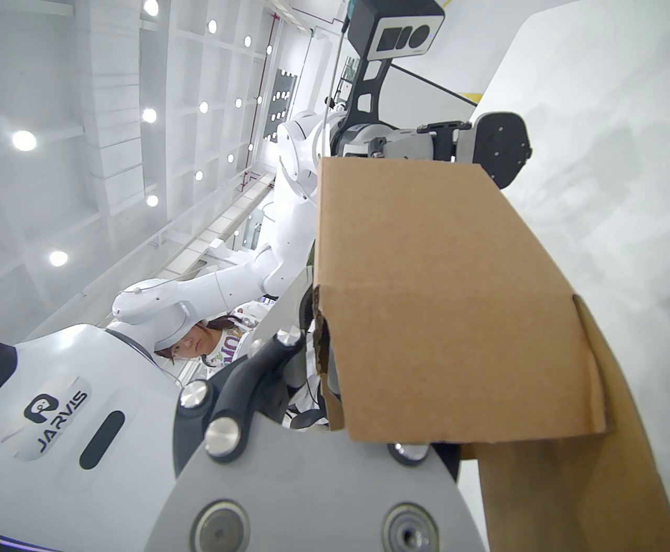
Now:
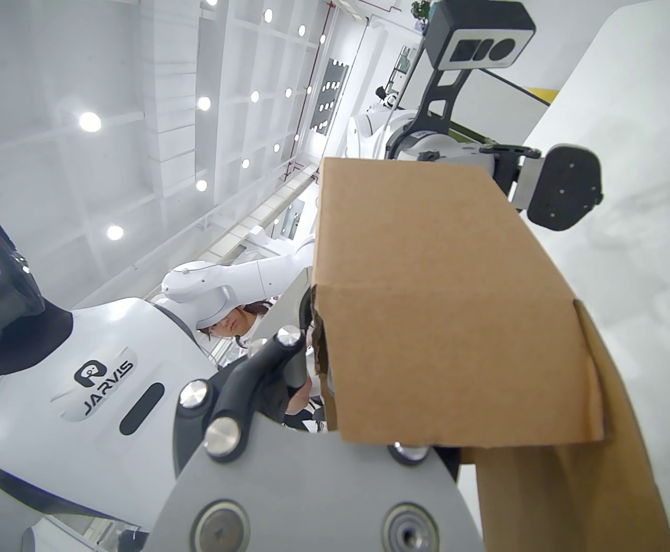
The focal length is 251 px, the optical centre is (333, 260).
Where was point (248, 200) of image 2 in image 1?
[205, 214]
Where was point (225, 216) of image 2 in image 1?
[181, 231]
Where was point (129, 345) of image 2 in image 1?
[81, 374]
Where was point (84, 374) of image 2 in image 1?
[34, 410]
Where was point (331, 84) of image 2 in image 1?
[281, 94]
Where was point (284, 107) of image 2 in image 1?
[235, 117]
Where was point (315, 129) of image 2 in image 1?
[269, 139]
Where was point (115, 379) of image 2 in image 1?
[69, 412]
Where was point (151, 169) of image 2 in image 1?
[94, 187]
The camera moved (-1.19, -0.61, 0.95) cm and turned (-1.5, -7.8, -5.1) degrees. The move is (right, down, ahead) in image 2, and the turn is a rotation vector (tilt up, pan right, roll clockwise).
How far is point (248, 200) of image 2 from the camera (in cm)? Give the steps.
In image 1: (205, 214)
Lens distortion: small
With the camera's turn undone = (205, 214) rotated by (1.5, 7.8, 5.1) degrees = (249, 201)
Disparity in x = 249 - 248 = 1 px, too small to triangulate
Depth: about 625.3 cm
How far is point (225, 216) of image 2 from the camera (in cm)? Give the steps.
In image 1: (181, 231)
Lens distortion: small
With the camera's turn undone = (181, 231) rotated by (1.5, 7.8, 5.1) degrees = (227, 215)
Disparity in x = 227 - 225 = 2 px, too small to triangulate
Depth: about 582.3 cm
